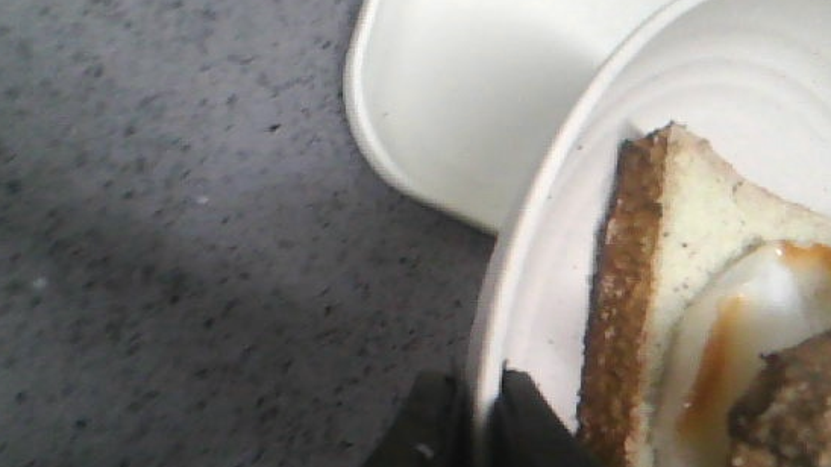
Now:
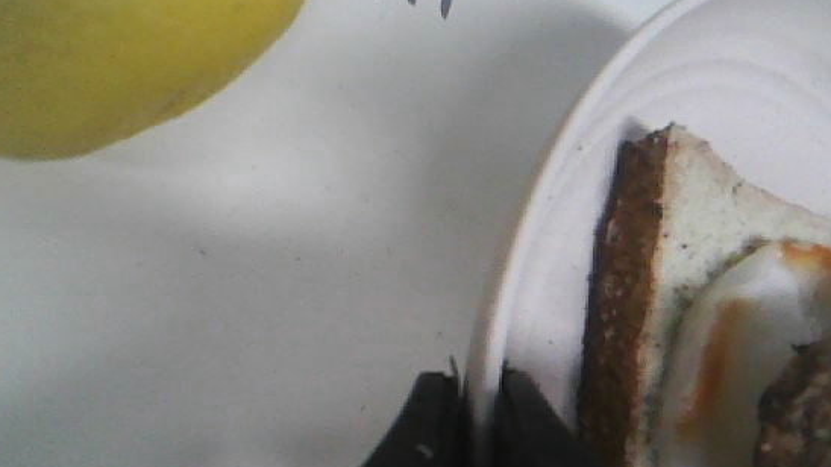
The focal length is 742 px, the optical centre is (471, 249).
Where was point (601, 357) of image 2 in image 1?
moved
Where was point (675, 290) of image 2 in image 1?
moved
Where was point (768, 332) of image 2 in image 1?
moved
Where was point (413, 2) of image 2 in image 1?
out of view
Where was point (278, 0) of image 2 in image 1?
out of view
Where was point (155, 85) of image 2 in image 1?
out of view
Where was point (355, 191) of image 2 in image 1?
out of view
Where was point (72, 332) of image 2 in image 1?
out of view
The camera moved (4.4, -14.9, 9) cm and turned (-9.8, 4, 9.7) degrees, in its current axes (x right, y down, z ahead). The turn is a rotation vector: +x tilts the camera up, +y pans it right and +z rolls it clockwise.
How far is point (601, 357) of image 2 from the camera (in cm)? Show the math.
Same point in image 1: it moved, so can't triangulate
Depth ≈ 16.0 cm
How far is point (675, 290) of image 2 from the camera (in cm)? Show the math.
Same point in image 1: it moved, so can't triangulate
Depth ≈ 15.7 cm
